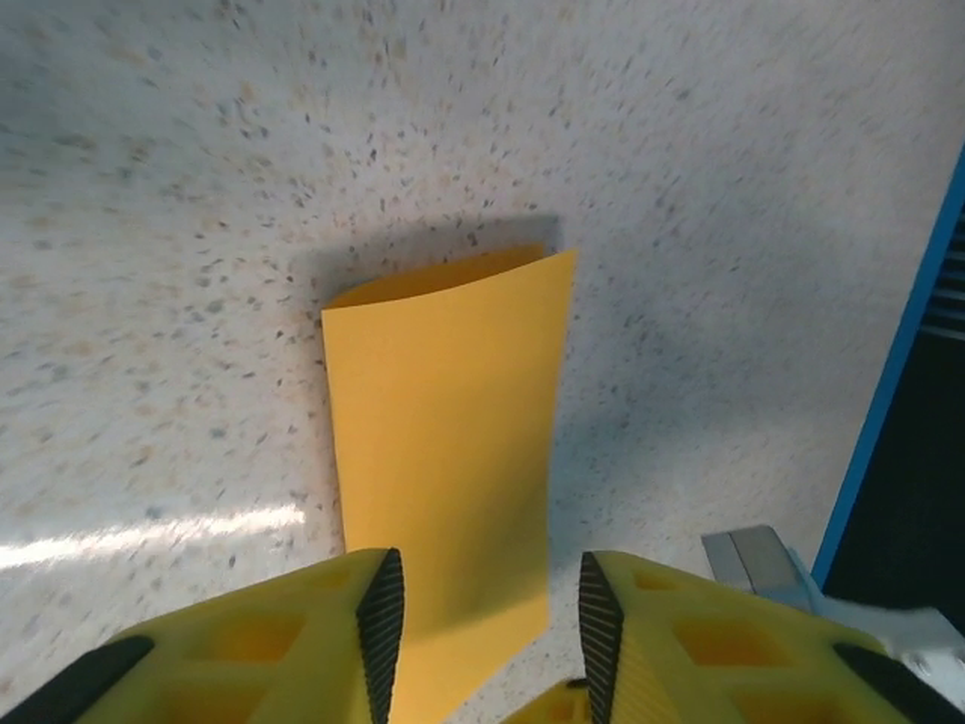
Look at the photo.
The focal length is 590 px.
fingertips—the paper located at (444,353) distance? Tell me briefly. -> The paper sits 4.3 inches from the gripper's fingertips.
